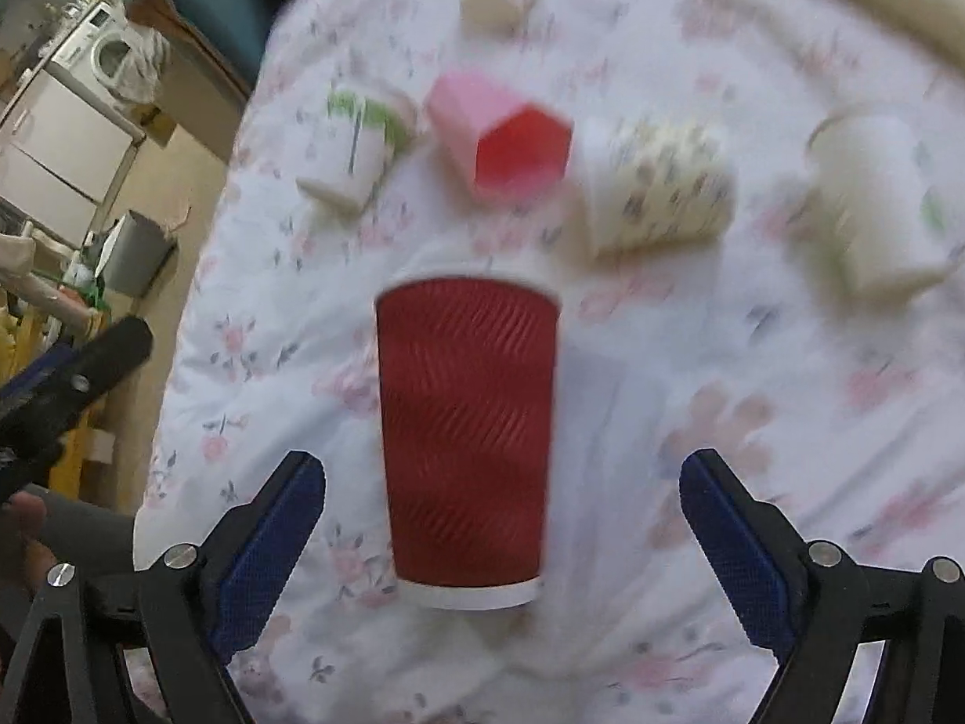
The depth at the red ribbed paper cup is 17.0 cm.
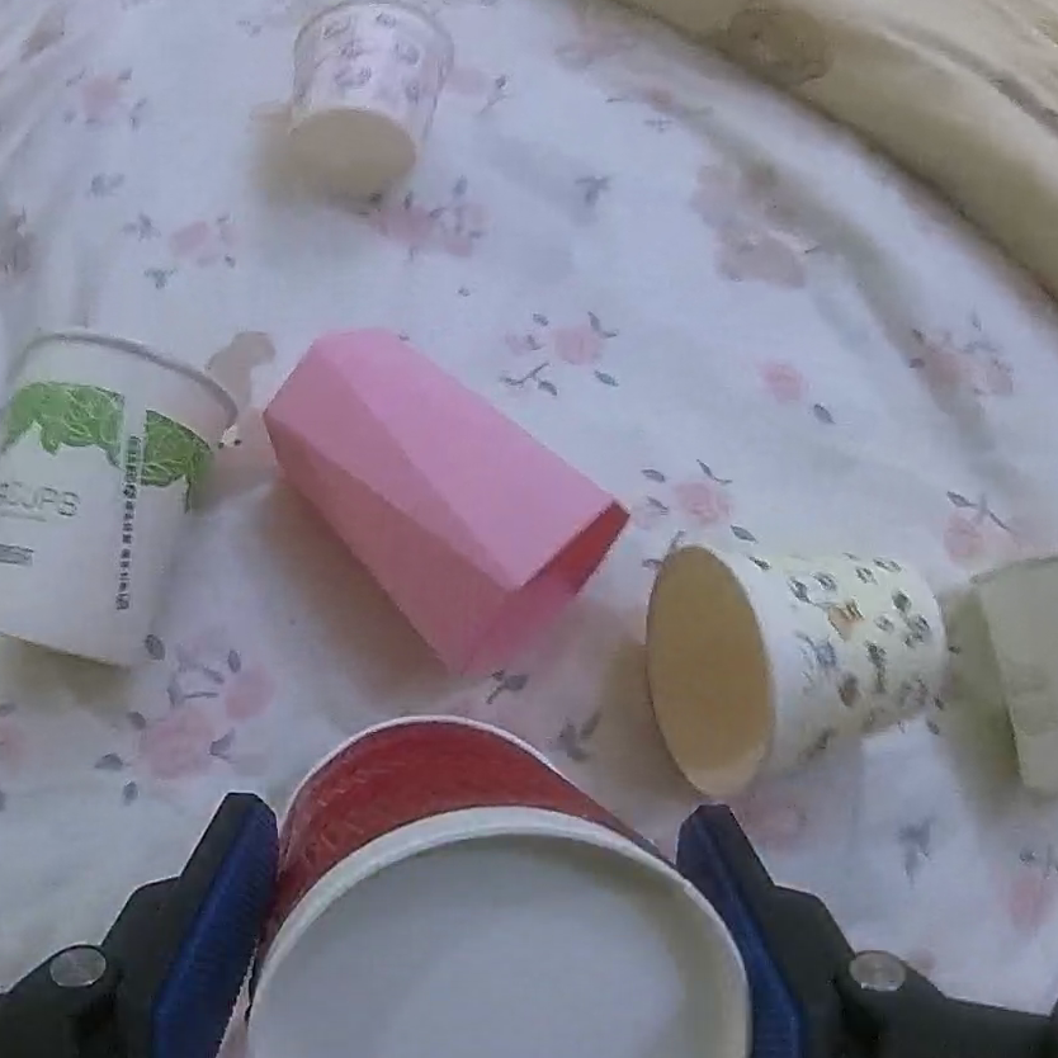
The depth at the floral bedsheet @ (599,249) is 29.5 cm.
